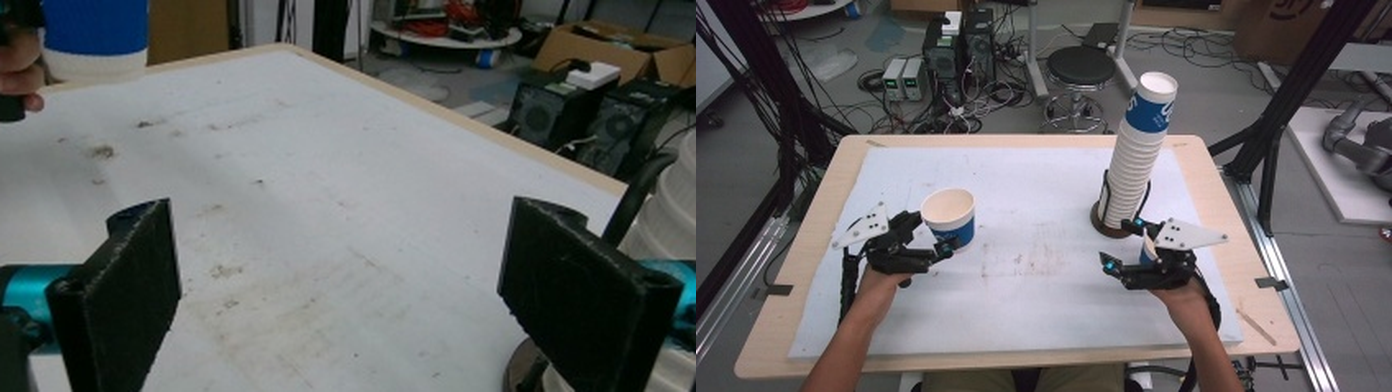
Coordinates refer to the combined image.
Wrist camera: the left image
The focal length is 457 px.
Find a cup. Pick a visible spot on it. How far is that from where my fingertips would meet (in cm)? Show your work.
Where the fingertips would meet: at (339, 277), depth: about 11.2 cm
Cup: at (95, 36), depth: about 24.6 cm
Forward = object depth - fingertip depth = 24.6 - 11.2 = 13.4 cm
Right of the fingertips: about -12.2 cm
Down from the fingertips: about -12.3 cm
Straight-line distance = sqrt(forward^2 + right^2 + down^2) = sqrt(13.4^2 + (-12.2)^2 + (-12.3)^2) = 21.9 cm
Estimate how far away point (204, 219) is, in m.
0.352
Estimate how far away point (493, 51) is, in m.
2.754
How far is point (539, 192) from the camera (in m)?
0.404
